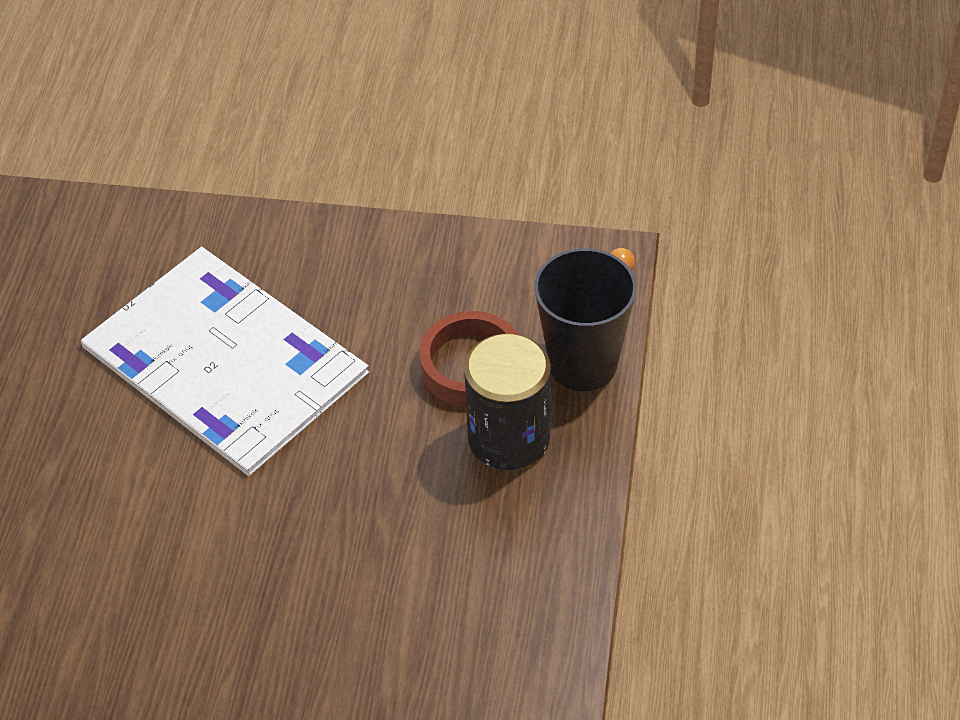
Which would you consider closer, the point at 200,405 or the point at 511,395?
the point at 511,395

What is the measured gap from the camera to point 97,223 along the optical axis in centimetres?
185.9

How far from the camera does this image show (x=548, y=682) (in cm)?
152.8

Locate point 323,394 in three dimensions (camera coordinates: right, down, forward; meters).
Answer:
(-0.143, 0.032, 1.706)

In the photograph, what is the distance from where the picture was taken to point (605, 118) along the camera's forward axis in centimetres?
291.9

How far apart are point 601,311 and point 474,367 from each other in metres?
0.177

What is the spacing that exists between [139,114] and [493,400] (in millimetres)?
1540

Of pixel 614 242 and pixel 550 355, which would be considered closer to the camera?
pixel 550 355

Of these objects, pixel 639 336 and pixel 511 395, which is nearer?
pixel 511 395

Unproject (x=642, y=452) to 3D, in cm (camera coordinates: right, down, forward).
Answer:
(22.0, 12.5, 252.1)

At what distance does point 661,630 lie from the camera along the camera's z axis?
2350 millimetres

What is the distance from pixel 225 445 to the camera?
1673 mm

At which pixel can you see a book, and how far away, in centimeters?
(225, 359), 173.4 centimeters

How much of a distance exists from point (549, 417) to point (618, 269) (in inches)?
5.84

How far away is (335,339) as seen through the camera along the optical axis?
5.770 feet

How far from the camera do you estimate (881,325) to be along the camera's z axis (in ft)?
8.683

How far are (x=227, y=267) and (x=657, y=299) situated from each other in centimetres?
101.5

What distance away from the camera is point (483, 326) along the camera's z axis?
174.5 cm
